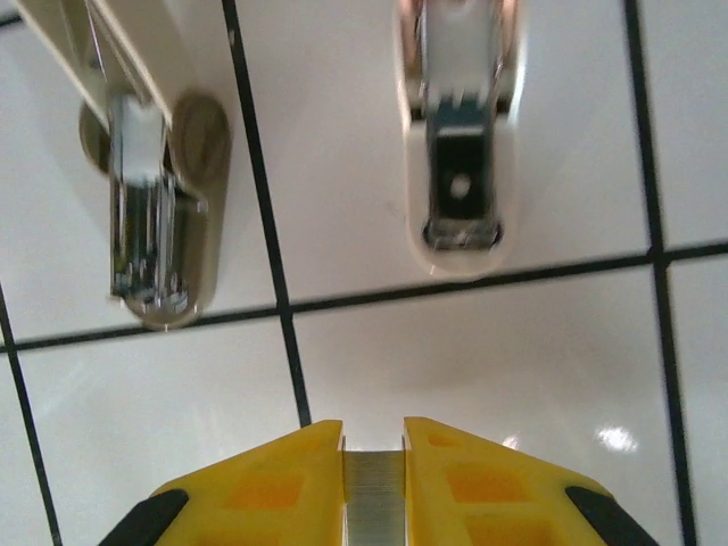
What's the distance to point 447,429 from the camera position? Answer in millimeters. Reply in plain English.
83 mm.

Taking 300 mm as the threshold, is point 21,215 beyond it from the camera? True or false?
False

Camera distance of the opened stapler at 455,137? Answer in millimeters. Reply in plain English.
The depth is 98 mm.

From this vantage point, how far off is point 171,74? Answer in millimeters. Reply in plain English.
Maybe 100 mm.

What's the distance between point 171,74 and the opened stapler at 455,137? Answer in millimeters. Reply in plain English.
approx 65 mm

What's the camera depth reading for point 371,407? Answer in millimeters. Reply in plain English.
The camera is 130 mm from point 371,407.

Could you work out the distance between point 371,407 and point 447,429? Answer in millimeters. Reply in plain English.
Roughly 50 mm.

